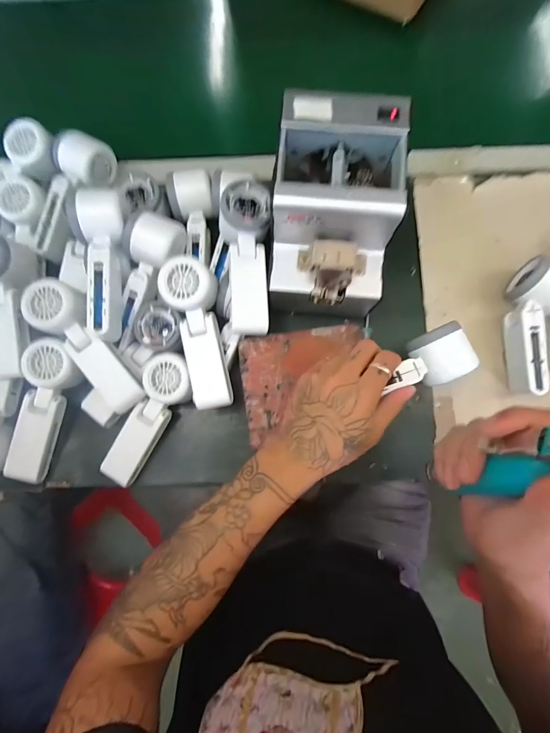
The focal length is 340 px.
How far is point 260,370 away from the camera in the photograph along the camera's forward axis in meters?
0.39

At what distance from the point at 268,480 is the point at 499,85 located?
2.17 meters

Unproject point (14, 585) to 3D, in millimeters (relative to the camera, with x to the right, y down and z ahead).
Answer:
(-382, 320, 491)

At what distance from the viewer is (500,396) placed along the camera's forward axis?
0.42 m

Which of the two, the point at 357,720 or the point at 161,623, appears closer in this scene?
the point at 357,720

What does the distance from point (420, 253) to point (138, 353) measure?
0.39 meters

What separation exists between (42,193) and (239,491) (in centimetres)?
44.6

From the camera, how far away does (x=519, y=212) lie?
1.504 feet

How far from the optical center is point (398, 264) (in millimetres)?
451

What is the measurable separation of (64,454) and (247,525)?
0.27 m

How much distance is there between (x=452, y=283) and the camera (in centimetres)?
44.9

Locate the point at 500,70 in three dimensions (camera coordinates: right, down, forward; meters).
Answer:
(1.021, -1.342, 1.521)

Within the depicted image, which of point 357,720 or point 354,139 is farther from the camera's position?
point 354,139

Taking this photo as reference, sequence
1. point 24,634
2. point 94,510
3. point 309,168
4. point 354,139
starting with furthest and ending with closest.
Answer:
1. point 94,510
2. point 24,634
3. point 309,168
4. point 354,139

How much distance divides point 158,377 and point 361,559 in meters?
0.40

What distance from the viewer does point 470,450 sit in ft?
0.75

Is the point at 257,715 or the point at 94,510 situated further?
the point at 94,510

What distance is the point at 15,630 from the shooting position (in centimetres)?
47.0

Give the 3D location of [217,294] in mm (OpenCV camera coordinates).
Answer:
(-68, -85, 397)

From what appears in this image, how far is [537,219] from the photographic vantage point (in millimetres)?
462

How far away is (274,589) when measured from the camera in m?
0.44

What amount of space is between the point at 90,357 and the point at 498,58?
2108 millimetres

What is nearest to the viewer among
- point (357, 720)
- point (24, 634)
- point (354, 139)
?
point (357, 720)
